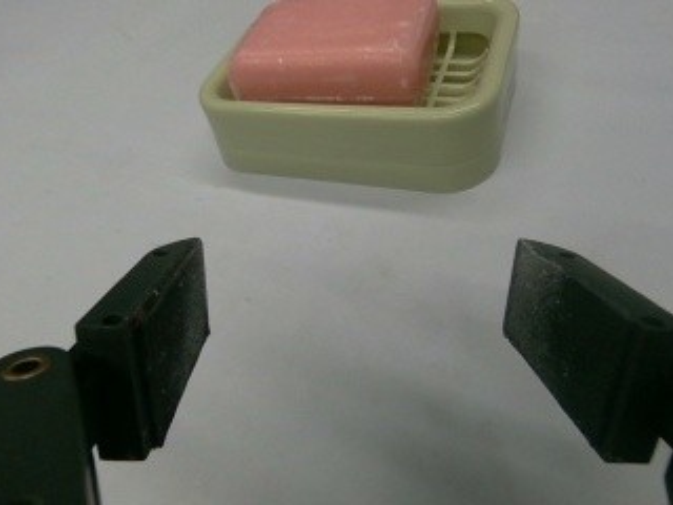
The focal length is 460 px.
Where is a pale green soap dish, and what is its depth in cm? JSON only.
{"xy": [423, 148], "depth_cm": 15.8}
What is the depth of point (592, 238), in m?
0.146
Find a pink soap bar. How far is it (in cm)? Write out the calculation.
Position in the image: (327, 51)
Edges: (236, 52), (434, 52)
Size in the image = 434 - 236 = 198 px
Actual size: about 7.5 cm
Depth = focal length * actual size / size in the image = 460 * 7.5 / 198 = 17.4 cm
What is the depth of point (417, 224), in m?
0.165
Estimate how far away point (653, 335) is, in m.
0.063
